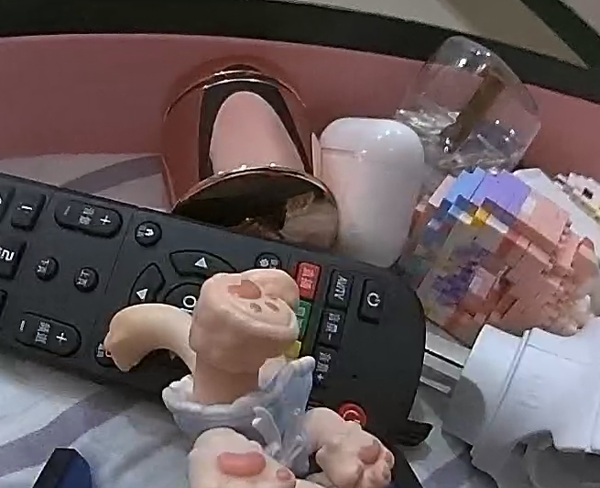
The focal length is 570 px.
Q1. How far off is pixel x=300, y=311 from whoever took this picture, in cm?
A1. Close to 12.1 centimeters.

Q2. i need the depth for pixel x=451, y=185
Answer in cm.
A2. Maybe 14.9 centimeters.

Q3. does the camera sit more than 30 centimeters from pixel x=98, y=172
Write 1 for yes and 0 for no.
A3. 0

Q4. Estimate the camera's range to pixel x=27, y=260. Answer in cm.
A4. Around 12.1 centimeters.

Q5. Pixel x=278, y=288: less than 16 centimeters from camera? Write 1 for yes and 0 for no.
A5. 1

